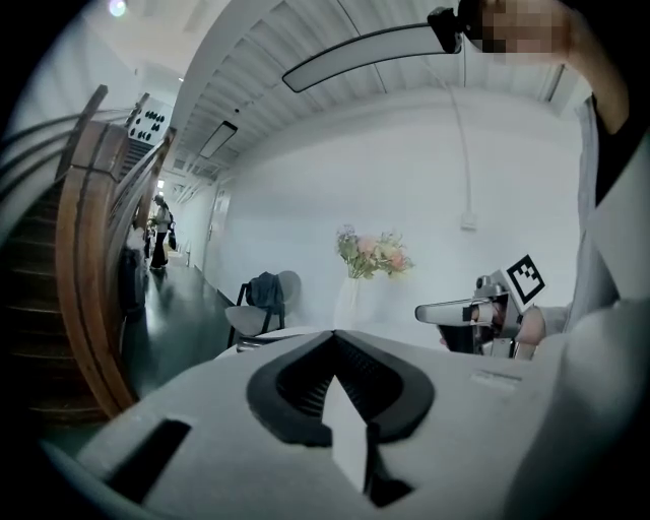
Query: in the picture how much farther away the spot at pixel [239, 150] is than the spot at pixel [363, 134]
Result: About 1.19 meters.
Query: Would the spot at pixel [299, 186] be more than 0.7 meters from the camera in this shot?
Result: Yes.
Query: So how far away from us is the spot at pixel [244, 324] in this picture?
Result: About 0.92 meters.
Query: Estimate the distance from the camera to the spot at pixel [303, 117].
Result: About 1.46 meters.
